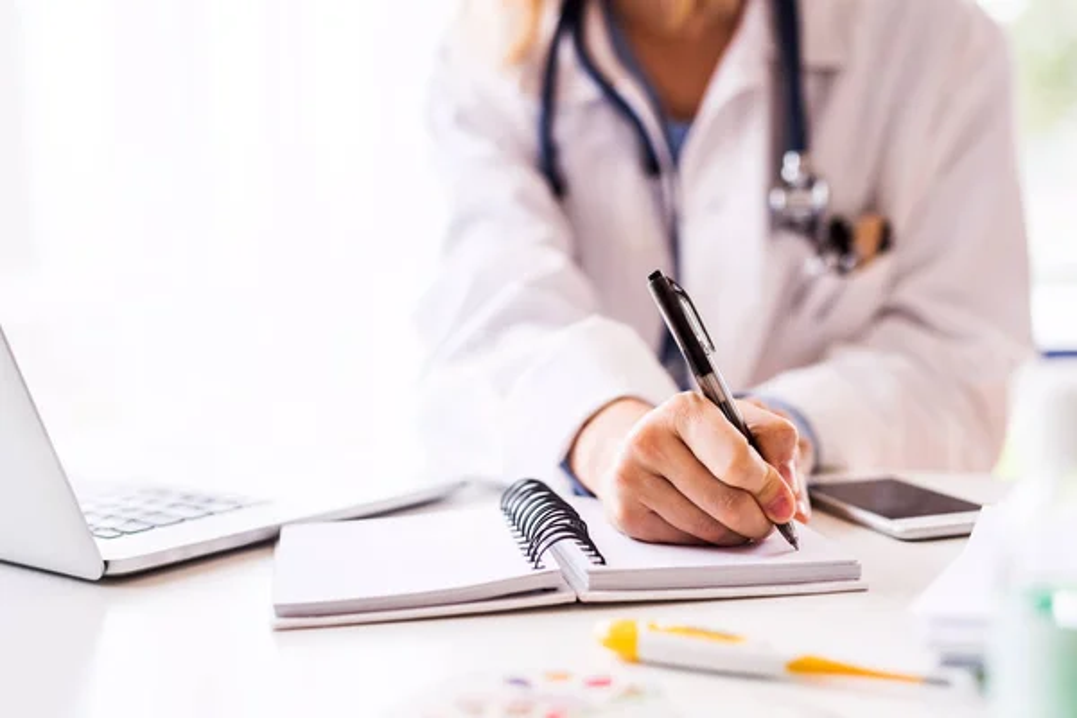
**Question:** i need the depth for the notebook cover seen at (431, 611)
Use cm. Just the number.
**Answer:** 83

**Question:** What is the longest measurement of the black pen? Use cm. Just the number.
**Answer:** 14

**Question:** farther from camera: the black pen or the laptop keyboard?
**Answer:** laptop keyboard

